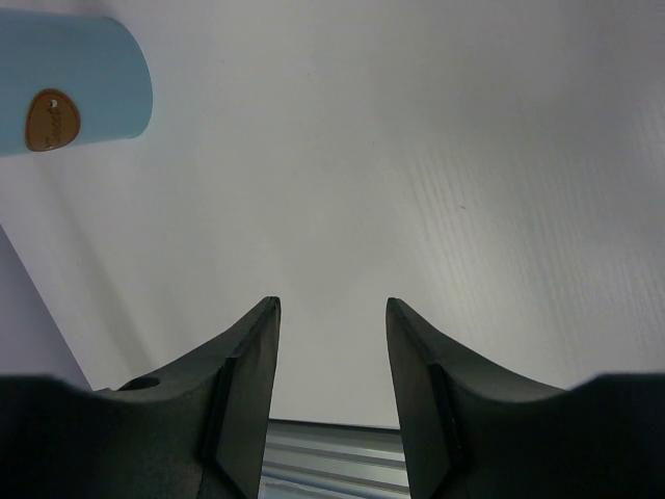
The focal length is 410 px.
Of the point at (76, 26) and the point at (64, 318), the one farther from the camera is the point at (64, 318).
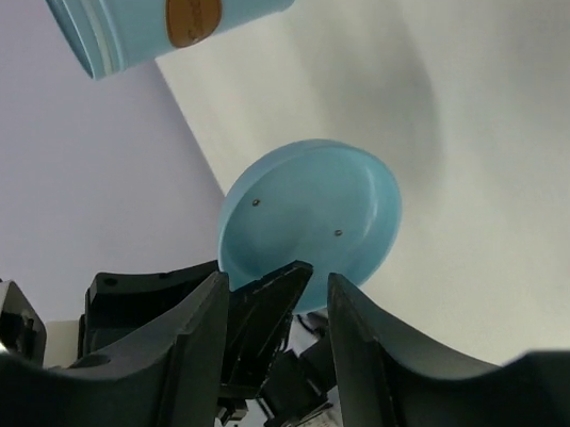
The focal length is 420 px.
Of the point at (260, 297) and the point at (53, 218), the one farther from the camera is the point at (53, 218).
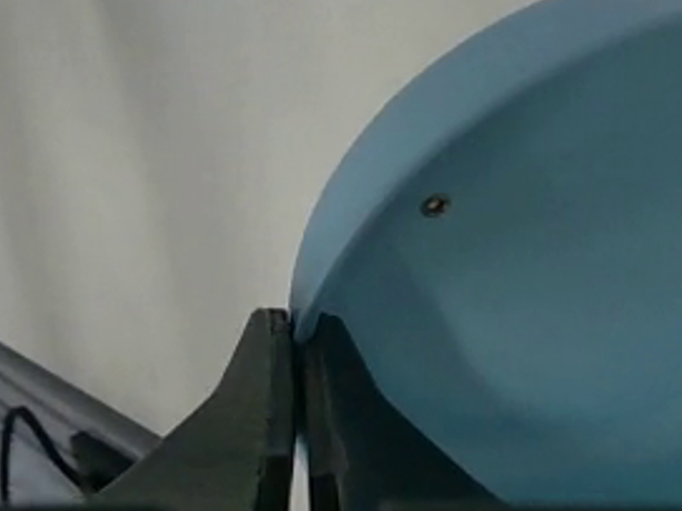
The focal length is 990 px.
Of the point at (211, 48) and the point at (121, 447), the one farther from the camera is the point at (121, 447).
